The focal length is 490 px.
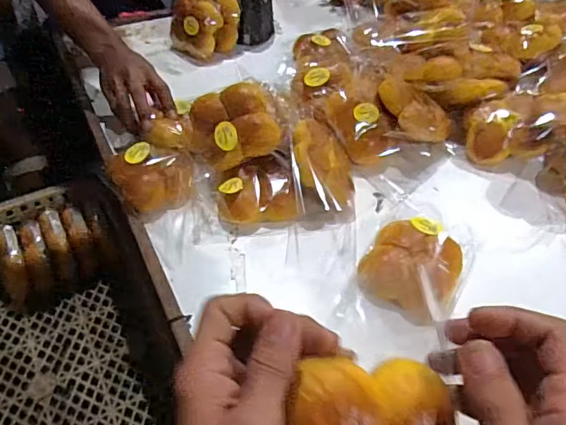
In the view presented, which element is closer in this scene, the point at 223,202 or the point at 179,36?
the point at 223,202

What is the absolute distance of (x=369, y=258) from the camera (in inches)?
22.42

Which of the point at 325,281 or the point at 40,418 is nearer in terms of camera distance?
the point at 325,281

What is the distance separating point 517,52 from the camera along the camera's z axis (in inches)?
31.59

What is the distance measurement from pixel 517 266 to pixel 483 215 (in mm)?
81

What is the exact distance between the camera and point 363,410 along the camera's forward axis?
24.0cm

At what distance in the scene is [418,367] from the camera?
257mm

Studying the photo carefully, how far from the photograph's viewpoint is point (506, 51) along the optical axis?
820 millimetres

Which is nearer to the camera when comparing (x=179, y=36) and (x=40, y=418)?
(x=40, y=418)

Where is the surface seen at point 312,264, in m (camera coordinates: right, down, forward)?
(0.036, 0.064, 0.599)

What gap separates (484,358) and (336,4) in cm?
100.3

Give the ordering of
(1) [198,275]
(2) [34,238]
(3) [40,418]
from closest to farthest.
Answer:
(1) [198,275]
(3) [40,418]
(2) [34,238]

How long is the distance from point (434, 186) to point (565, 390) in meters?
0.484

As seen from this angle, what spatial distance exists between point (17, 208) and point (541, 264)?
82.8 centimetres

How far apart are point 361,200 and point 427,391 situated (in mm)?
434

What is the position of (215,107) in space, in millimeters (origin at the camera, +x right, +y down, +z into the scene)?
(-90, -140, 652)

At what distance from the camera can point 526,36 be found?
0.808m

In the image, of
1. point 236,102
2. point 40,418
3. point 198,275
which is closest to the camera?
point 198,275

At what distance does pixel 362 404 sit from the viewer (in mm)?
241

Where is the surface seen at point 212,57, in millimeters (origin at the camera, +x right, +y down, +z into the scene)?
(-131, -286, 901)

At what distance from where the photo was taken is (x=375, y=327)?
53.7cm

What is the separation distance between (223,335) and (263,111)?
44.4 cm

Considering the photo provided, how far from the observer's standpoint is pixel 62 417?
740mm
